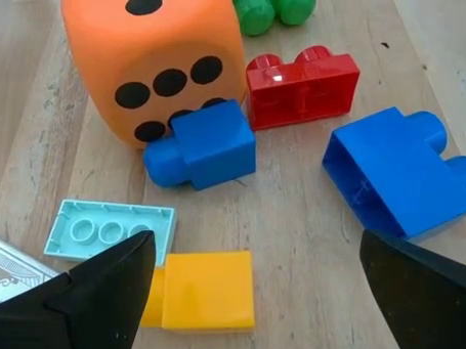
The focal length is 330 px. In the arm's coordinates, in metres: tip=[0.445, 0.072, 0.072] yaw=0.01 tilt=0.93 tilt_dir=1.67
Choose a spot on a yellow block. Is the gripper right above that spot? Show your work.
Yellow block: at (201, 288)
Going straight down, the gripper lands at: (261, 292)
Error right in the image ≈ -0.025 m
Error up in the image ≈ -0.006 m
Image right, in the arm's axes = (cos(yaw), sin(yaw)) = (cos(0.01), sin(0.01)) = (1.000, 0.010)
Image up, in the arm's axes = (-sin(yaw), cos(yaw)) = (-0.010, 1.000)
Move = error right × image right + error up × image up = -0.025 × (1.000, 0.010) + (-0.006) × (-0.010, 1.000) = (-0.025, -0.006) m
New position = tip + move = (0.445, 0.072) + (-0.025, -0.006) = (0.420, 0.066) m
Length of the move = √((-0.025)² + (-0.006)²) = 0.026 m
Lined up (within 0.02 m)? 0.026 ≥ 0.02, so no
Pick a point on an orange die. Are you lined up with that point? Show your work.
Orange die: at (158, 47)
Going straight down, the gripper lands at: (261, 292)
Error right in the image ≈ -0.038 m
Error up in the image ≈ 0.084 m
Image right, in the arm's axes = (cos(yaw), sin(yaw)) = (cos(0.01), sin(0.01)) = (1.000, 0.010)
Image up, in the arm's axes = (-sin(yaw), cos(yaw)) = (-0.010, 1.000)
Move = error right × image right + error up × image up = -0.038 × (1.000, 0.010) + 0.084 × (-0.010, 1.000) = (-0.039, 0.084) m
New position = tip + move = (0.445, 0.072) + (-0.039, 0.084) = (0.406, 0.156) m
Length of the move = √((-0.039)² + 0.084²) = 0.093 m
Lined up (within 0.02 m)? 0.093 ≥ 0.02, so no
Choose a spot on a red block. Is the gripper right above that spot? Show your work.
Red block: at (301, 90)
Going straight down, the gripper lands at: (261, 292)
Error right in the image ≈ 0.029 m
Error up in the image ≈ 0.105 m
Image right, in the arm's axes = (cos(yaw), sin(yaw)) = (cos(0.01), sin(0.01)) = (1.000, 0.010)
Image up, in the arm's axes = (-sin(yaw), cos(yaw)) = (-0.010, 1.000)
Move = error right × image right + error up × image up = 0.029 × (1.000, 0.010) + 0.105 × (-0.010, 1.000) = (0.028, 0.105) m
New position = tip + move = (0.445, 0.072) + (0.028, 0.105) = (0.473, 0.177) m
Length of the move = √(0.028² + 0.105²) = 0.109 m
Lined up (within 0.02 m)? 0.109 ≥ 0.02, so no
